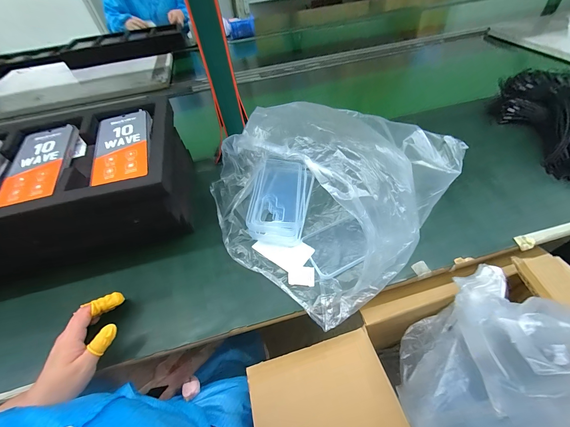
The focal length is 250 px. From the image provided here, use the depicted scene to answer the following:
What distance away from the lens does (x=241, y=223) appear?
0.437 meters

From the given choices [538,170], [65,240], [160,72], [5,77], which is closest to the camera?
[65,240]

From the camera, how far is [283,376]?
1.134ft

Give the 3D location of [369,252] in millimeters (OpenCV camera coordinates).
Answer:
(101, 47, 296)

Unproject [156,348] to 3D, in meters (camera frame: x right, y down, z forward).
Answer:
(-0.172, 0.181, 0.330)

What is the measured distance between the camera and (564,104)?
0.499 meters

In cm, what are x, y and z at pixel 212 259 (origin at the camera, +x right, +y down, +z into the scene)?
(-11.9, 7.6, 40.8)

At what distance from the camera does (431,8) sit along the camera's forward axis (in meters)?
1.362

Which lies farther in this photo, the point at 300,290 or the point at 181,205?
the point at 181,205

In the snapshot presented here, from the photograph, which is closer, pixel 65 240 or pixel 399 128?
pixel 65 240

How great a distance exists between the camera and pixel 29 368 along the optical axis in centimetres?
33.0

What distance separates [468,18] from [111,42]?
179.6 centimetres

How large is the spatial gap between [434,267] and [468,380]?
0.500 ft

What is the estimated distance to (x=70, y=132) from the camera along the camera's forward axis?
1.291 ft

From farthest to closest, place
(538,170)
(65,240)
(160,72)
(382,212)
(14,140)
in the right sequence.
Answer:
1. (160,72)
2. (538,170)
3. (14,140)
4. (65,240)
5. (382,212)

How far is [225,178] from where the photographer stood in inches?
17.85

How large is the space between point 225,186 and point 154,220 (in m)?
0.137

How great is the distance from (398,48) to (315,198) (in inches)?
33.24

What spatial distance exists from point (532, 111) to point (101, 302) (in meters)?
0.883

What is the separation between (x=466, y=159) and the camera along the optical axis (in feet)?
1.633

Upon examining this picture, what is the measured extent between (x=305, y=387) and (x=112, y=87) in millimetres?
1056

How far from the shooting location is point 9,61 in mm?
1049

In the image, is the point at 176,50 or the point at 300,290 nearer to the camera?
the point at 300,290
